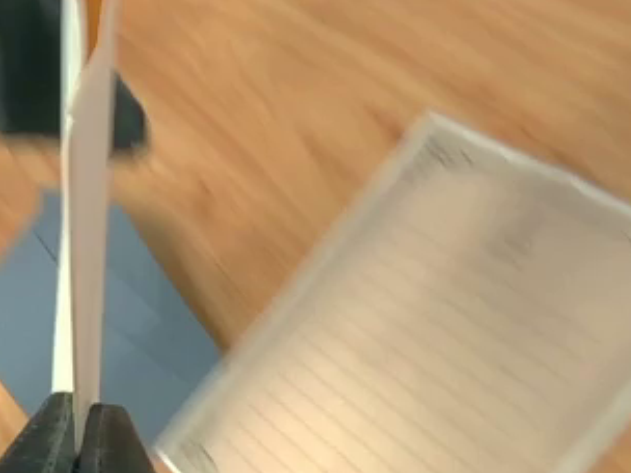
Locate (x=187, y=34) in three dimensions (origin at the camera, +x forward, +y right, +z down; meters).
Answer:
(0.663, -0.096, -0.148)

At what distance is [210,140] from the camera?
608 mm

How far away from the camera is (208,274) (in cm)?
55.8

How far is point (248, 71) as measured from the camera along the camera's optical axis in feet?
2.035

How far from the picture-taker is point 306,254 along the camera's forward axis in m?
0.537

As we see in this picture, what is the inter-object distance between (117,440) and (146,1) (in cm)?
63.0

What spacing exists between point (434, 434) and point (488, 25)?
243 mm

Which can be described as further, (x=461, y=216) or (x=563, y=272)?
(x=461, y=216)

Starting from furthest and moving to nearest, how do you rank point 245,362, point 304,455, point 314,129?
1. point 314,129
2. point 245,362
3. point 304,455

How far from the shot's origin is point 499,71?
541 mm

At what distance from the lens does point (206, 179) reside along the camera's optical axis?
23.39 inches

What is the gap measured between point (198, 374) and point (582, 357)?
209 mm

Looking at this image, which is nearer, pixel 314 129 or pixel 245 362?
pixel 245 362

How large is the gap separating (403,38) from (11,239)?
1.023ft

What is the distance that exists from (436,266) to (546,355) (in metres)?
0.076

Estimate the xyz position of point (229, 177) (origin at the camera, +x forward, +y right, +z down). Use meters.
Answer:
(0.586, -0.058, -0.038)

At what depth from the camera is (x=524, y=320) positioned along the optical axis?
0.469 m

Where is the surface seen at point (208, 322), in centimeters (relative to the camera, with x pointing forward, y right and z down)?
(54.2, -6.6, 5.3)

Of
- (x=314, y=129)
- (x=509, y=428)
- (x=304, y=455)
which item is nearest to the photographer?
(x=509, y=428)

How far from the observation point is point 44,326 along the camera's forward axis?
597mm

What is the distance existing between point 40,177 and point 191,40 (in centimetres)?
15.3

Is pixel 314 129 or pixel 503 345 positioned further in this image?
pixel 314 129

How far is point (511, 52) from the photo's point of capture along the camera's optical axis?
21.39 inches
